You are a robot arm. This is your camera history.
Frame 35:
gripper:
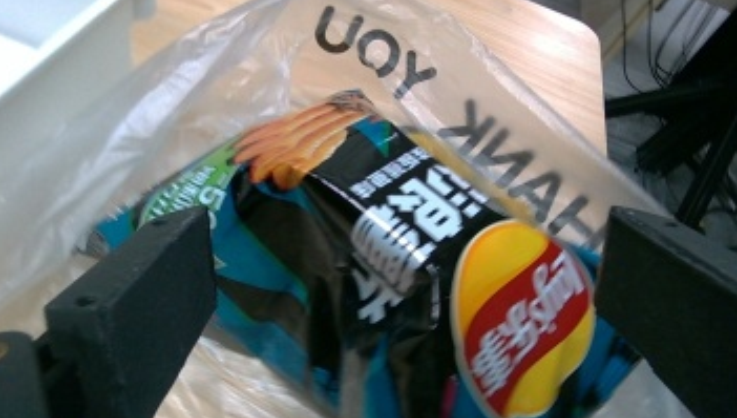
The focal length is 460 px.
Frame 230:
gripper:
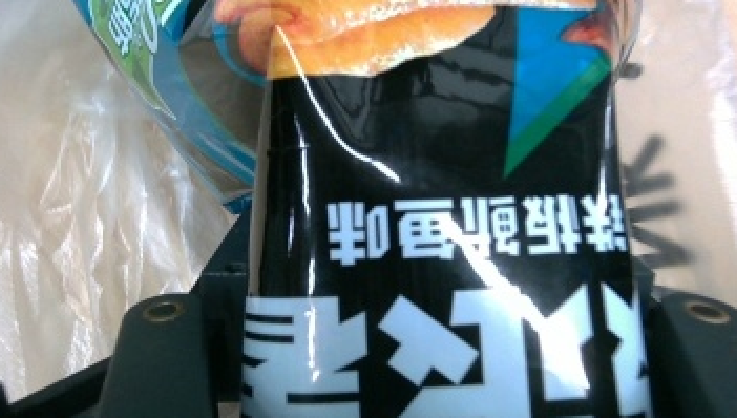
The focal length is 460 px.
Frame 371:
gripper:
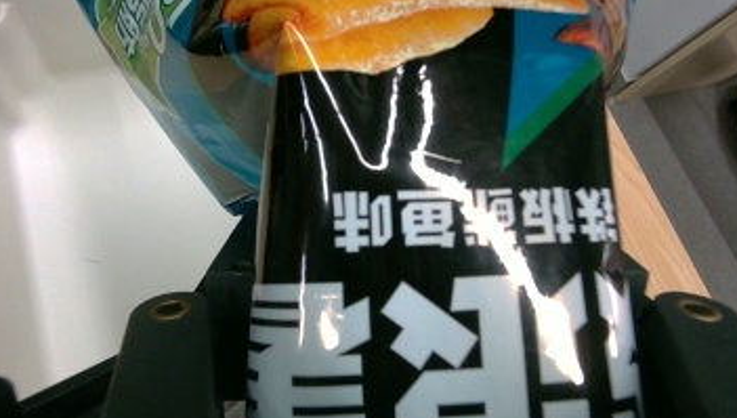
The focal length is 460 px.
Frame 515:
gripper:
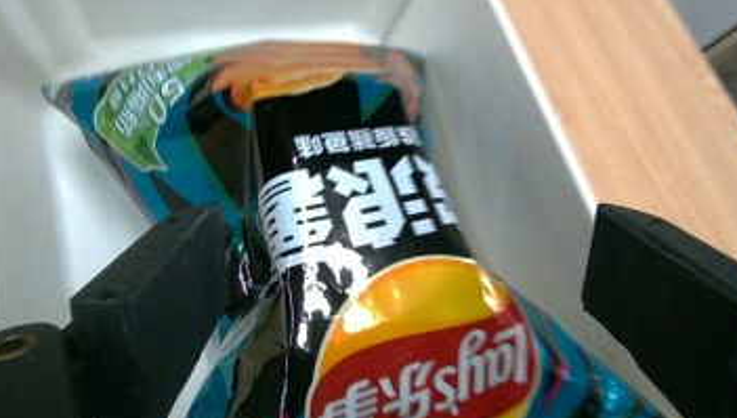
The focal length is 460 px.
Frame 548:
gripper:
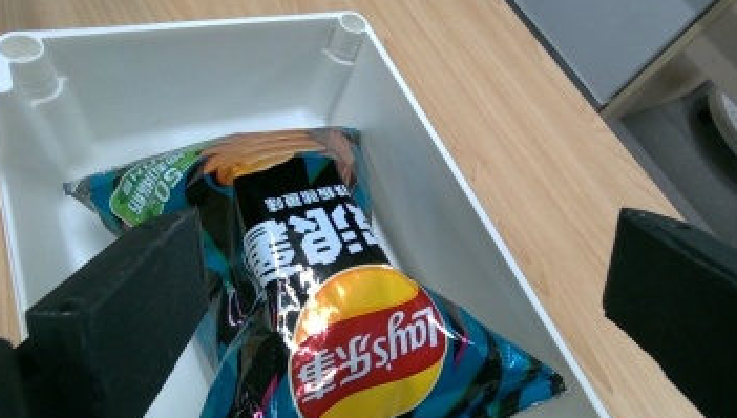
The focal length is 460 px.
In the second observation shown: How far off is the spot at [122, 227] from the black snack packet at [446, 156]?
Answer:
I get 15.2 centimetres.
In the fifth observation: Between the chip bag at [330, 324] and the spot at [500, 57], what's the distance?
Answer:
I'd say 37.1 centimetres.
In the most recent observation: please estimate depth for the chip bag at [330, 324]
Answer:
Roughly 14.3 centimetres from the viewpoint.
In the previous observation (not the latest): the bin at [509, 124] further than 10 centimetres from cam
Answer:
Yes
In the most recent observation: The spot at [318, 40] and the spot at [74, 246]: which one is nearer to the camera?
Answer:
Closer: the spot at [74, 246]
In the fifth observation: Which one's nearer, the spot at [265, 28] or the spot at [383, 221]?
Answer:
Going with the spot at [265, 28].
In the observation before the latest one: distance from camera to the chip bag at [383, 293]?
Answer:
Maybe 9.6 centimetres.
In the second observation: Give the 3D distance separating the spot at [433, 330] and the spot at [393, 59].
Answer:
Roughly 3.7 centimetres.
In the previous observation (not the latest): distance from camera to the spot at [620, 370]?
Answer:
Maybe 16.8 centimetres.
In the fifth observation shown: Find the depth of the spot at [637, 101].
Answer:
I'd estimate 144.9 centimetres.
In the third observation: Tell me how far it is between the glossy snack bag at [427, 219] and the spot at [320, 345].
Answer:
2.3 centimetres or so.
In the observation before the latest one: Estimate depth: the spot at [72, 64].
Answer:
About 19.7 centimetres.
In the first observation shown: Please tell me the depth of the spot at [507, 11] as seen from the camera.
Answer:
Close to 42.1 centimetres.
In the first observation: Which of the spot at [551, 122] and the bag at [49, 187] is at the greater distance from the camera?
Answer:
The spot at [551, 122], by depth.
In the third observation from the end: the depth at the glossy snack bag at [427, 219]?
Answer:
6.3 centimetres.
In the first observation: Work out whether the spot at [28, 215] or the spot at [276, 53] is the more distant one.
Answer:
The spot at [276, 53] is farther.
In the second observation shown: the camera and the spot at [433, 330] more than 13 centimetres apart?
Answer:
No
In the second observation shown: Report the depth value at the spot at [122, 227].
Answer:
Approximately 17.2 centimetres.
